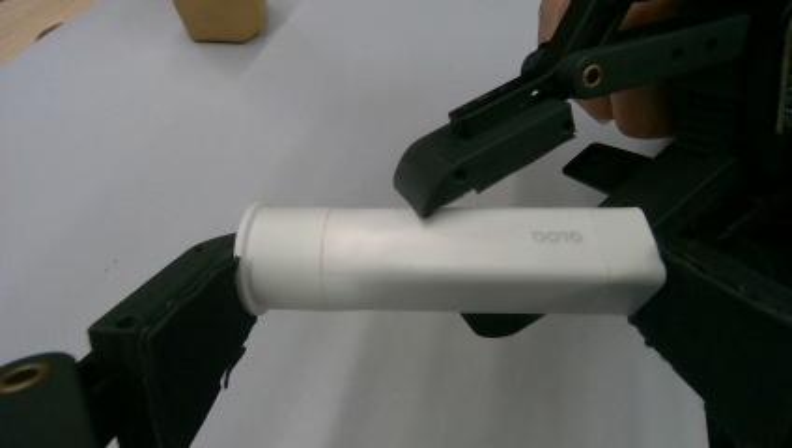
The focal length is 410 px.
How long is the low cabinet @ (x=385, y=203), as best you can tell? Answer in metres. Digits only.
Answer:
No low cabinet in this image
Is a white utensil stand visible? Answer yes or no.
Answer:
No
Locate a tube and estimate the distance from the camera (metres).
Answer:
(x=449, y=260), 0.08 m
